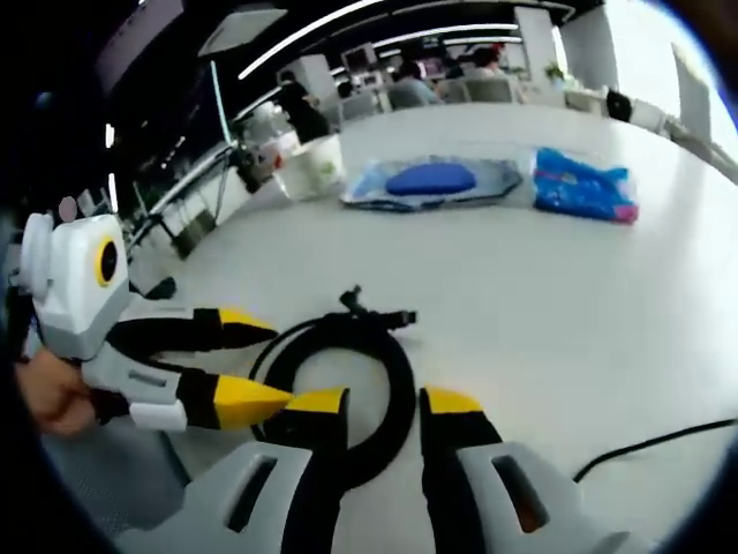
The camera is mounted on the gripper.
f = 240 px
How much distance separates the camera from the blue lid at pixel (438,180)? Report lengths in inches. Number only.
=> 10.1
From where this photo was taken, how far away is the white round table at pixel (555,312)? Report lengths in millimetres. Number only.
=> 127
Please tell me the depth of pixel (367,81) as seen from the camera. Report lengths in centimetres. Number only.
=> 250.4
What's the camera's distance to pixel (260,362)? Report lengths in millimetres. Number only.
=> 160
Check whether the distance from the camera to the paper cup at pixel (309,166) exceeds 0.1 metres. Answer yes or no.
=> yes
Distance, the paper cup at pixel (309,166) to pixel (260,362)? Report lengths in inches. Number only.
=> 10.3
